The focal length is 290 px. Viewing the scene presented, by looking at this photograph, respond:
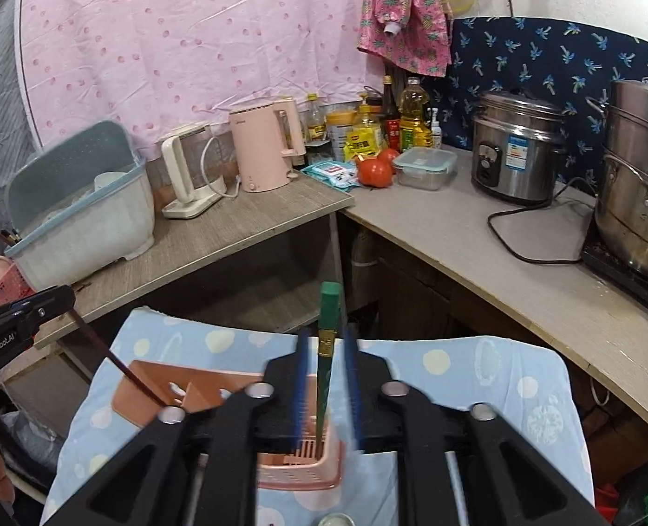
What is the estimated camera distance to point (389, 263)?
2.640 ft

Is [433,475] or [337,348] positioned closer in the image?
[433,475]

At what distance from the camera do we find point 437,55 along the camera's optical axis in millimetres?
742

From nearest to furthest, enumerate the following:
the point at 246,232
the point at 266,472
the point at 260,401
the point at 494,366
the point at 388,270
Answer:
the point at 260,401, the point at 266,472, the point at 494,366, the point at 246,232, the point at 388,270

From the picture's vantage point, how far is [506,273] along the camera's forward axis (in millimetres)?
409

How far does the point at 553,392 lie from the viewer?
0.791 feet

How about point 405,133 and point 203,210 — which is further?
point 405,133

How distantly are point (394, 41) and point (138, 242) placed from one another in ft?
3.217

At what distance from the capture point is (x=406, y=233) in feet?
1.780

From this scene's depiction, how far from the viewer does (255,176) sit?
2.356 ft

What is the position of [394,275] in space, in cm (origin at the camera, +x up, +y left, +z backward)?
(-3.6, -20.0, -80.6)

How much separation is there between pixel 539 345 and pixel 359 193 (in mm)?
538

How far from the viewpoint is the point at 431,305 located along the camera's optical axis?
2.359 feet

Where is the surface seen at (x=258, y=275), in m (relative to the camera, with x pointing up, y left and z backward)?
(-0.045, 0.233, -1.009)

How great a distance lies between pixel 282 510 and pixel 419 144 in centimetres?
92.9

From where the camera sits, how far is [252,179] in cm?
72.5

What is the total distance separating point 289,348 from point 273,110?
0.561 meters

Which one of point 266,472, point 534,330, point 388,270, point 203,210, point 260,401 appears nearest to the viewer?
point 260,401

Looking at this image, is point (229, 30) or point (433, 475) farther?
point (229, 30)

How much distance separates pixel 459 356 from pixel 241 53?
2.967ft

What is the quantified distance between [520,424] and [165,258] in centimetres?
65.3

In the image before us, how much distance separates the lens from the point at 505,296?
0.371 metres

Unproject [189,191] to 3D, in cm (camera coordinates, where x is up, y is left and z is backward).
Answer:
(17.9, 33.5, -64.7)
